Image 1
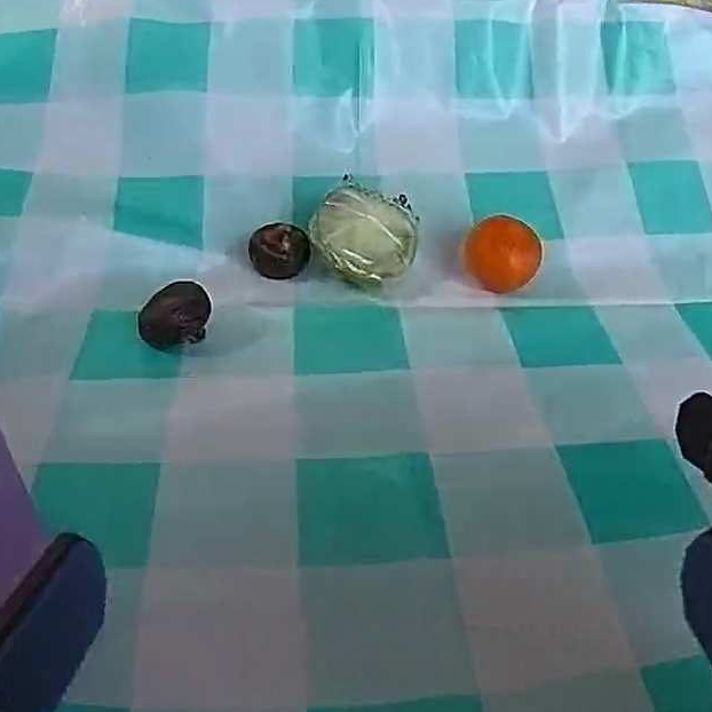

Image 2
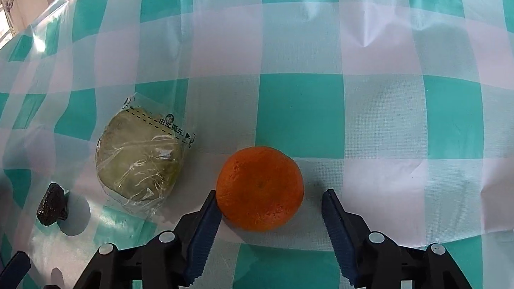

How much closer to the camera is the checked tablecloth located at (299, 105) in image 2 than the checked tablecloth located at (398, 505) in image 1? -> 13.7 centimeters
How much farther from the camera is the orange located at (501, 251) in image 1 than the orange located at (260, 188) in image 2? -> 29.6 centimeters
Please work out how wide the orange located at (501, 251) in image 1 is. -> 4.5 centimeters
